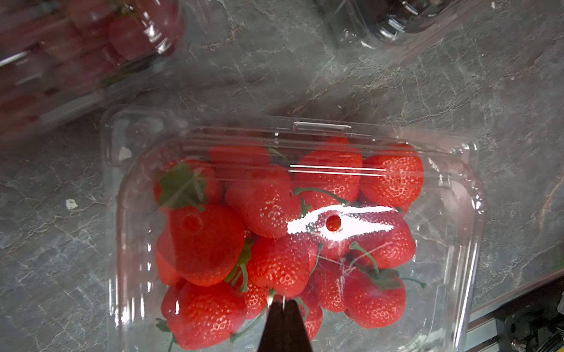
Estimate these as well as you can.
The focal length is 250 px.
What is the depth value of the spot at (80, 187)? I need it in cm. Digits only.
=> 17.3
What depth does the camera see the spot at (310, 36) at? I need it in cm. Digits only.
=> 18.9
Estimate depth: the spot at (13, 104). I need it in cm. Digits only.
=> 11.7
Along the viewing direction, how far away is the spot at (171, 106)? I need it in cm. Digits only.
=> 17.7
Say whether the spot at (438, 105) is located less than 14 centimetres from the camera that shot this.
=> No
How far away from the viewer does the spot at (7, 351) sit? I need it in cm. Digits only.
=> 17.9
camera to the spot at (334, 36) distance pls
I need it in cm. Digits only.
=> 19.2
